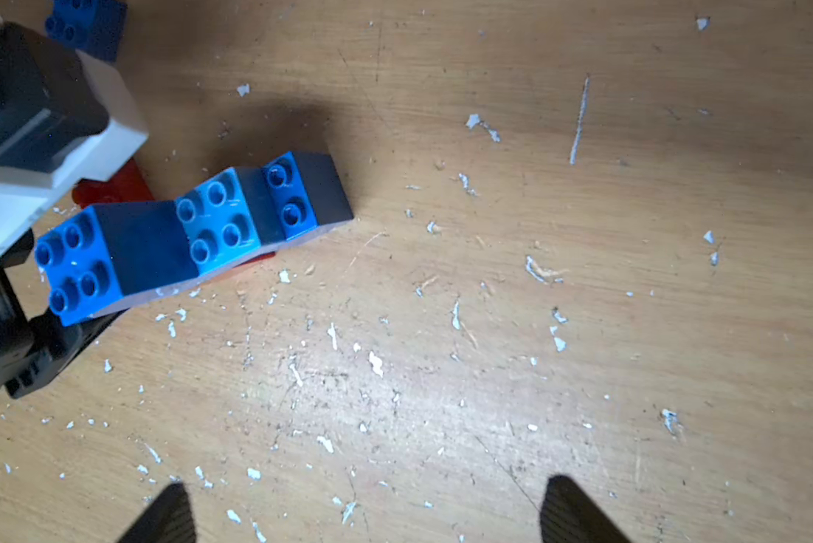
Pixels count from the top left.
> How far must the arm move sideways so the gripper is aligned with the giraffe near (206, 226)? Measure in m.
Should be 0.060 meters to the left.
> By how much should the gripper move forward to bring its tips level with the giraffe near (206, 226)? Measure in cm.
It's 11.2 centimeters.
